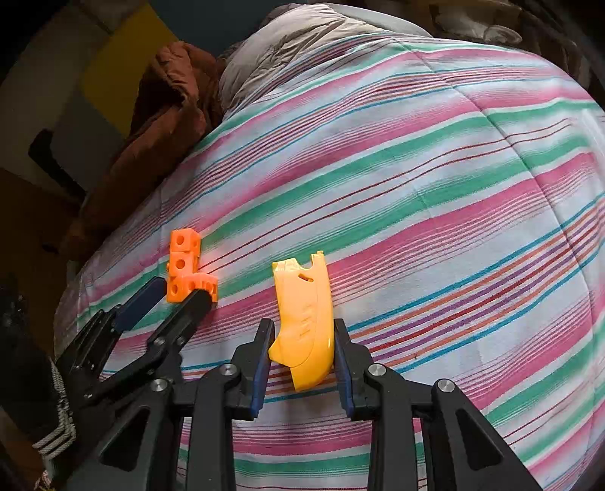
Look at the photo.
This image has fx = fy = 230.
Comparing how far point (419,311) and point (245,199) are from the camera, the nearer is point (419,311).
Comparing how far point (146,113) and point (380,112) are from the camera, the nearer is point (380,112).
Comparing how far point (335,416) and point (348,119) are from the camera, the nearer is point (335,416).
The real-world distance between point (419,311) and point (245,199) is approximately 148 mm.
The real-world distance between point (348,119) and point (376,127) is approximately 26 mm.
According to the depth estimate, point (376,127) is 149 mm from the camera.
